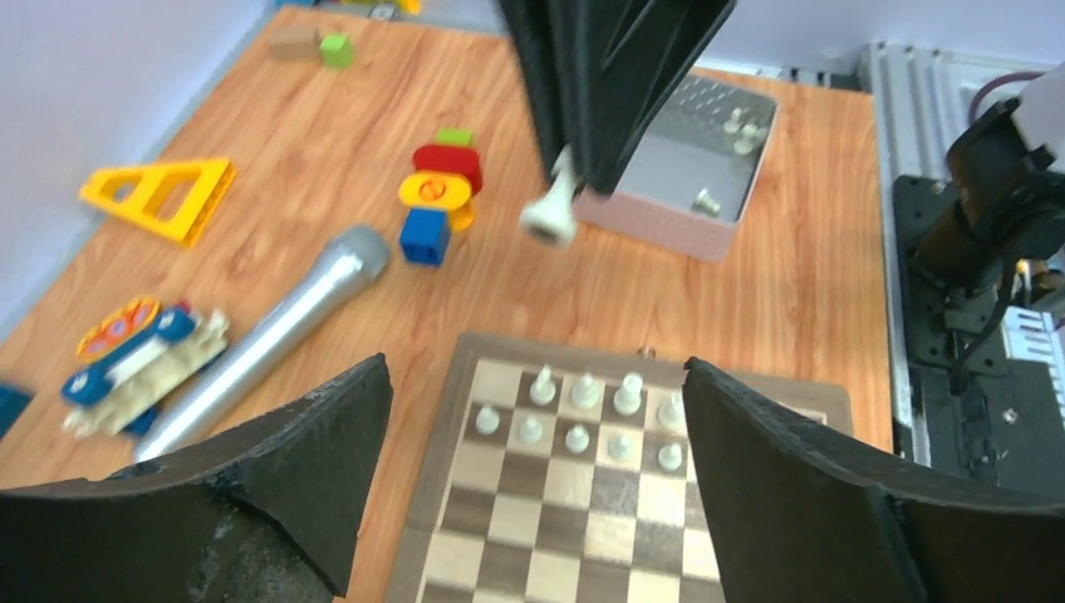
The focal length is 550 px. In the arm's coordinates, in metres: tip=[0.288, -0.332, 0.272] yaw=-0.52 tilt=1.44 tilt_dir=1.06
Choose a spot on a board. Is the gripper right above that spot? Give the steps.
Board: pixel (545, 524)
Going straight down, the gripper lands at: (560, 524)
Gap right in the image ≈ -0.010 m
Gap up in the image ≈ -0.001 m
Image right, in the arm's axes = (cos(yaw), sin(yaw)) = (cos(-0.52), sin(-0.52)) = (0.868, -0.497)
Image up, in the arm's axes = (-sin(yaw), cos(yaw)) = (0.497, 0.868)
Move = gap right · image right + gap up · image up = -0.010 · (0.868, -0.497) + (-0.001) · (0.497, 0.868) = (-0.009, 0.004) m
New position = tip + move = (0.288, -0.332) + (-0.009, 0.004) = (0.279, -0.328) m
Length of the move = √((-0.009)² + 0.004²) = 0.010 m
Lined up (within 0.02 m)? 0.010 < 0.02, so yes
